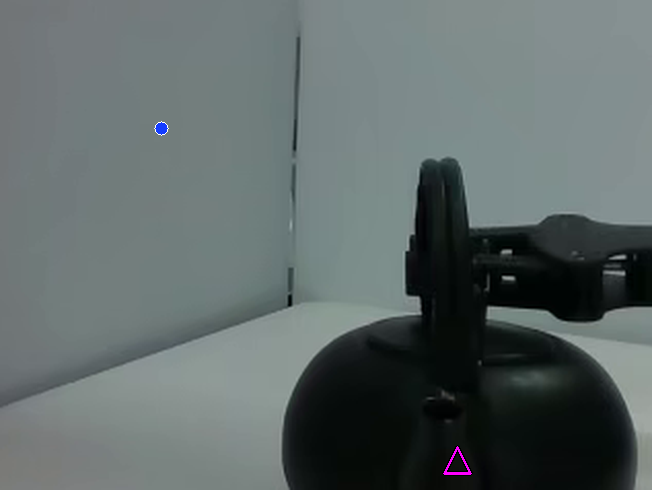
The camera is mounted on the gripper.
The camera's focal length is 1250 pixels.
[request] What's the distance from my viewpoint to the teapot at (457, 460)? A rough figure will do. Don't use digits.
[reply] Forty-one centimetres
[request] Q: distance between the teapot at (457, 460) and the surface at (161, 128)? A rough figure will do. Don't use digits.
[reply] Forty-three centimetres
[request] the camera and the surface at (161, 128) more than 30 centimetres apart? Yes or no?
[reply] Yes
